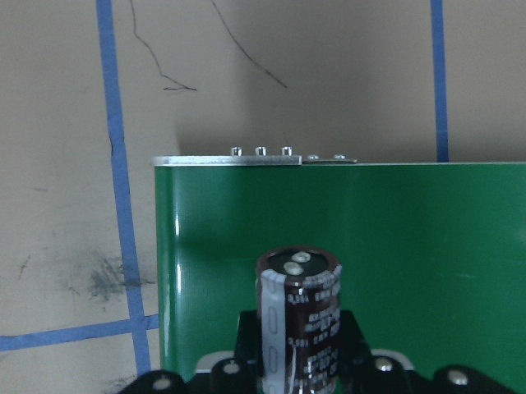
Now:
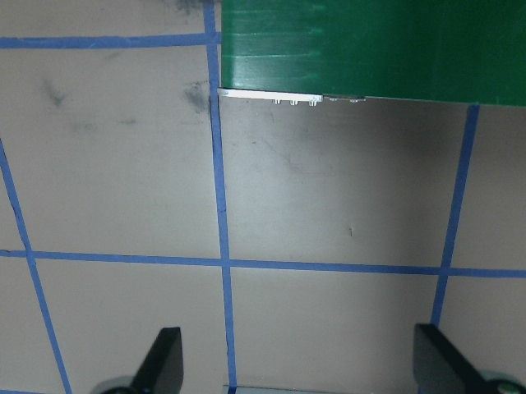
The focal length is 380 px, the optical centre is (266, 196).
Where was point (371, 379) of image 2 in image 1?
out of view
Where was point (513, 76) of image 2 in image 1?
[504, 362]
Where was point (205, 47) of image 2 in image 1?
[130, 333]
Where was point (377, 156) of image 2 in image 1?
out of view
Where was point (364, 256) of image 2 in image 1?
out of view
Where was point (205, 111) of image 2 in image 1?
out of view
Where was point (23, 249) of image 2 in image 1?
out of view
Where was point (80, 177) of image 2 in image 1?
out of view
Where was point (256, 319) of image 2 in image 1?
out of view
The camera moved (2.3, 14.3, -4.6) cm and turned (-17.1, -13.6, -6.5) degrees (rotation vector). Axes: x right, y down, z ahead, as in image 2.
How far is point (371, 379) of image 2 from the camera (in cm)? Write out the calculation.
Same point in image 1: out of view, so can't triangulate
Depth by eye: about 47.8 cm
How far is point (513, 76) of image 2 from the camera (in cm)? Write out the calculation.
Same point in image 1: (504, 362)
Lens distortion: small
Corrected for the turn = (504, 362) rotated by (17.1, 13.6, 6.5) degrees = (602, 290)
Shift in y = 290 - 76 = 214 px
Pixels from centre = 290 - 196 = 94 px
Depth = (focal length * move down - pixels from centre * move ahead) / shift = (380 * 14.3 - 94 * (-4.6)) / 214 = (5434 - (-432.4)) / 214 = 5866.4 / 214 = 27.4 cm
